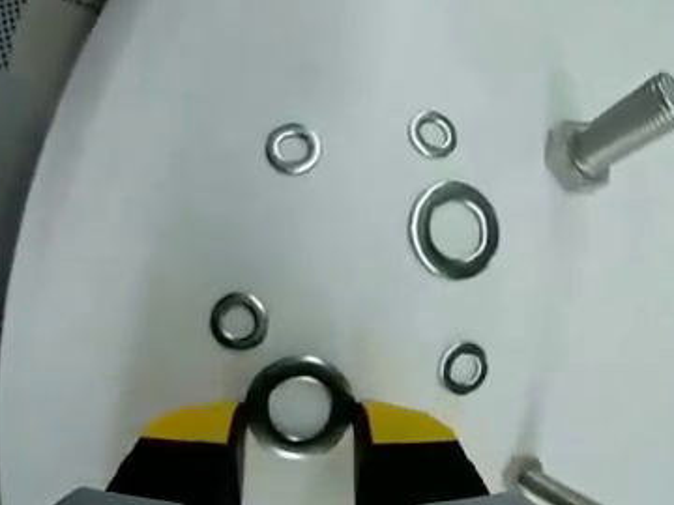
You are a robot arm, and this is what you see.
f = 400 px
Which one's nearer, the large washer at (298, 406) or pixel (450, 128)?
the large washer at (298, 406)
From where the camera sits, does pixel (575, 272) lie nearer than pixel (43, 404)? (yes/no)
no
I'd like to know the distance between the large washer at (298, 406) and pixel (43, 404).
about 9.9 centimeters
